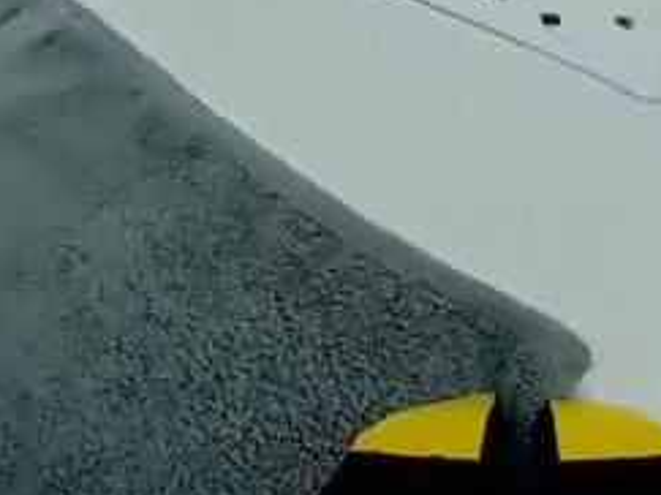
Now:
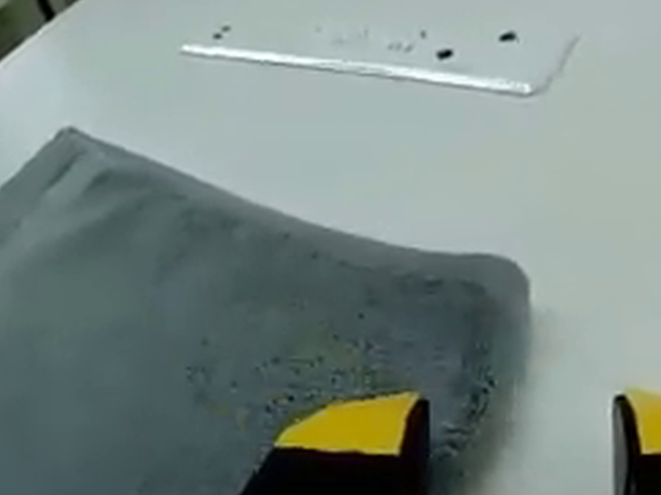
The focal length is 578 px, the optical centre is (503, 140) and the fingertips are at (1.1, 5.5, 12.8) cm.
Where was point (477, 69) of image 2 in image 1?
[577, 45]
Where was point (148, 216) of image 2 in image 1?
[99, 108]
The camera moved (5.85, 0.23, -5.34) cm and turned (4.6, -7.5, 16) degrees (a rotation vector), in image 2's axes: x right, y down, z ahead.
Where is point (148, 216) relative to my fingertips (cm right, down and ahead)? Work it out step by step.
In image 1: (99, 108)
Lens distortion: too large to triangulate
Depth ≈ 23.4 cm
Right of the camera ≈ -16.8 cm
Down from the camera ≈ 3.6 cm
From the fingertips = (right, down, depth) - fingertips = (-16.8, 3.6, 23.4) - (1.1, 5.5, 12.8) = (-17.9, -1.9, 10.6) cm
Would closing now pinch that exact spot? no
